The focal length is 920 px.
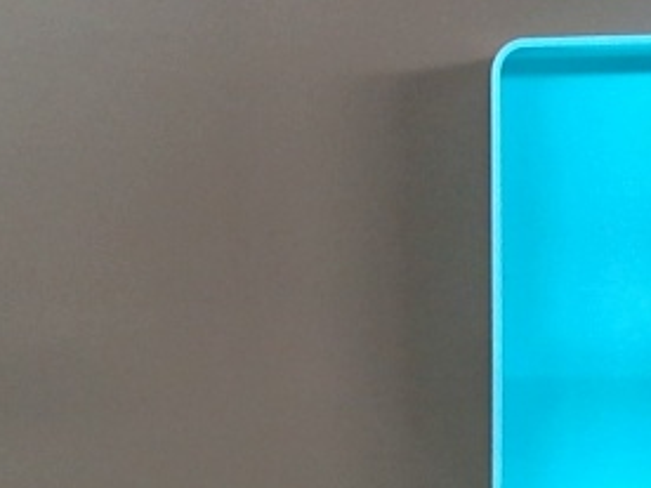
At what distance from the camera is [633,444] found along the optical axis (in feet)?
1.804

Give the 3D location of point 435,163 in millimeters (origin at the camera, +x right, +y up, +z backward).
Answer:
(63, 46, -521)

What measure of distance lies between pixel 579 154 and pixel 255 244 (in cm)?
19.4

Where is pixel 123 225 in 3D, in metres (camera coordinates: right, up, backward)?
(-0.117, 0.011, -0.545)

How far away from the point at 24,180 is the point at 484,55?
0.275 m

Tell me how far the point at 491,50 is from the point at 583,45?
3.67 inches

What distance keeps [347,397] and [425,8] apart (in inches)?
9.23

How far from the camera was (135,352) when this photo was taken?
1.844 feet

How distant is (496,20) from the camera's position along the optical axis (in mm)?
500

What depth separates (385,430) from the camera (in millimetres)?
560

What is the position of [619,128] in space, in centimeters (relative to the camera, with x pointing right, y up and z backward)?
(16.7, 6.6, -50.7)

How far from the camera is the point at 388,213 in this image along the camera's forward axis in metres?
0.530

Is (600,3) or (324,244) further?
(324,244)

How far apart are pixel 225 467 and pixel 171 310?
106mm

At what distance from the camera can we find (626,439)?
54.9 cm

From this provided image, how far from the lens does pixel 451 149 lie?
0.518 meters

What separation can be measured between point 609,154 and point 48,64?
0.324 metres

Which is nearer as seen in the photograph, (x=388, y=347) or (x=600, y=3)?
(x=600, y=3)

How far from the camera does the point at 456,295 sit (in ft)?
1.763

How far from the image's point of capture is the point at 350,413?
0.560m
